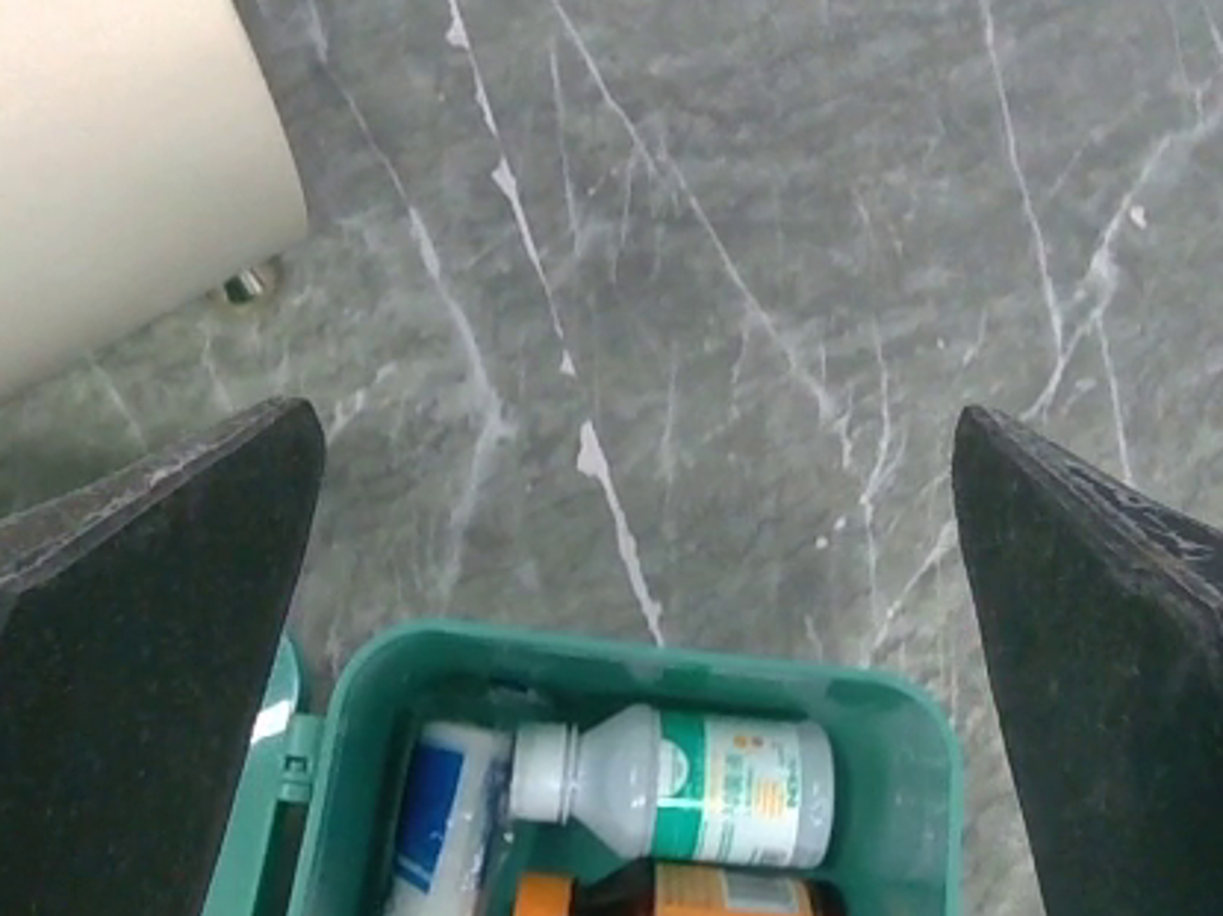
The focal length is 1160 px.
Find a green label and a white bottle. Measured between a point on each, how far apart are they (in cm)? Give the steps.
Green label: at (685, 731), depth: about 35.8 cm
White bottle: at (735, 790), depth: about 35.0 cm
Difference across the image: about 2.1 cm
Depth difference = 35.8 - 35.0 = 0.8 cm
Straight-line distance = sqrt(difference across the image^2 + depth difference^2) = sqrt(2.1^2 + 0.8^2) = 2.2 cm
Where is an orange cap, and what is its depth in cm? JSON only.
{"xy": [540, 914], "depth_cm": 33.8}
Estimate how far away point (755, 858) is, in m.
0.351
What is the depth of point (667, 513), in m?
0.428
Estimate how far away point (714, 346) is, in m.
0.456
